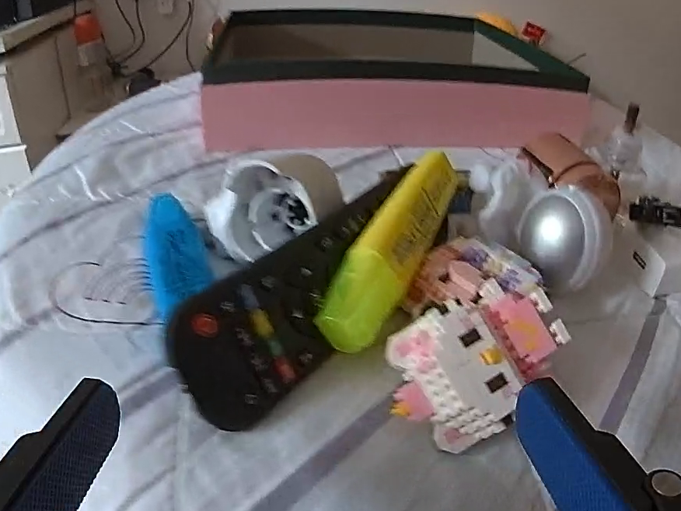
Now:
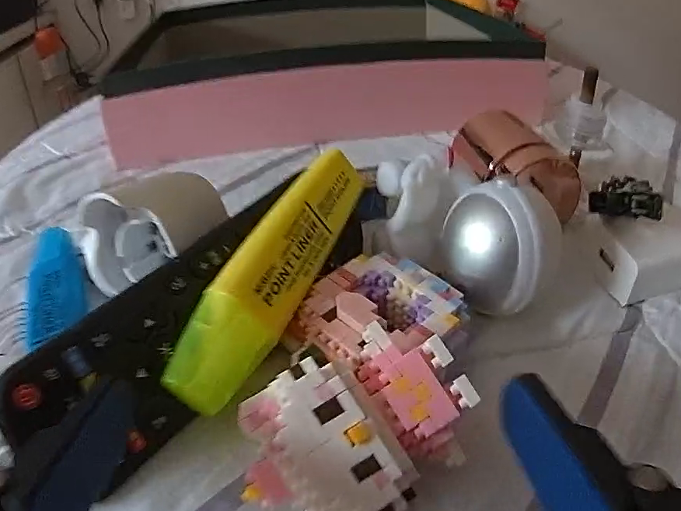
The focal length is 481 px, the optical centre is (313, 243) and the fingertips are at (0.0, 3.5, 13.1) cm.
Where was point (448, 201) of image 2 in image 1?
[526, 200]
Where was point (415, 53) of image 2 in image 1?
[477, 76]
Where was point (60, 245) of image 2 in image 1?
[177, 209]
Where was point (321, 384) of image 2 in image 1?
[464, 317]
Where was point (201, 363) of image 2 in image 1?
[358, 303]
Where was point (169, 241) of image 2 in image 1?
[309, 209]
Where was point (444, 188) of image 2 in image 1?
[523, 190]
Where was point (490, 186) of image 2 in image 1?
[561, 190]
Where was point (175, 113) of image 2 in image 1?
[269, 106]
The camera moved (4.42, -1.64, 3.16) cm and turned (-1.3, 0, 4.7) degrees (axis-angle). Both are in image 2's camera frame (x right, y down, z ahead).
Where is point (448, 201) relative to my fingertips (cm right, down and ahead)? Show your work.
Match in image 1: (526, 200)
Lens distortion: too large to triangulate
Depth ≈ 15.9 cm
Right of the camera ≈ 4.6 cm
Down from the camera ≈ -1.5 cm
From the fingertips = (right, down, depth) − fingertips = (4.6, -1.5, 15.9) − (0.0, 3.5, 13.1) = (4.6, -5.0, 2.8) cm
Between the fingers? no
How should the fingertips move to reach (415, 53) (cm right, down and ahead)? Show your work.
Match in image 1: (477, 76)
Lens distortion: too large to triangulate
Depth ≈ 25.8 cm
Right of the camera ≈ 5.9 cm
Down from the camera ≈ -11.0 cm
From the fingertips = (right, down, depth) − fingertips = (5.9, -11.0, 25.8) − (0.0, 3.5, 13.1) = (5.9, -14.5, 12.7) cm
Between the fingers? no
